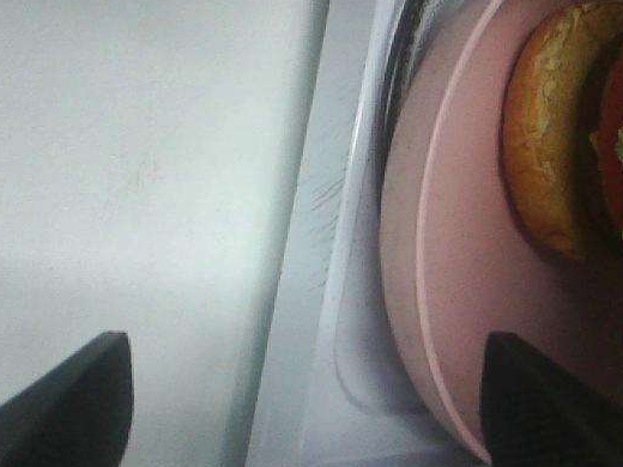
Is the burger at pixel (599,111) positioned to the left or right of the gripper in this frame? right
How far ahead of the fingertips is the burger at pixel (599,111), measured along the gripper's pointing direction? 111 millimeters
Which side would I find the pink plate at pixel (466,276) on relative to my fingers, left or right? right
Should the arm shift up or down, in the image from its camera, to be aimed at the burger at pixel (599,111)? up
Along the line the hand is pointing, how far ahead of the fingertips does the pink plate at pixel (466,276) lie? 105 millimeters
